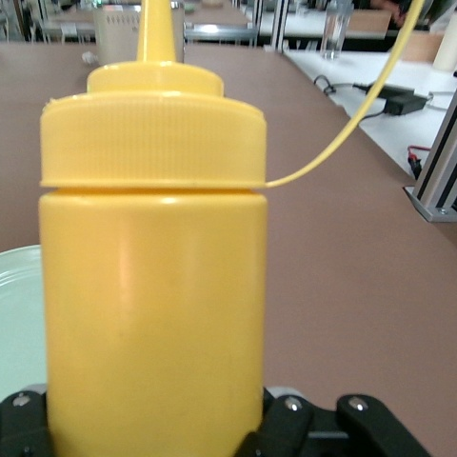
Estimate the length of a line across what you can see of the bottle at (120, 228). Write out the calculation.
Real size ≈ 5.5 cm
Opposite edges: (40, 228), (265, 228)
Apparent size = 265 - 40 = 225 px
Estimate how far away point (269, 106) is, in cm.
87.0
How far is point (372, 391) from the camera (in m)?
0.289
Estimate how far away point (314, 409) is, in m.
0.107
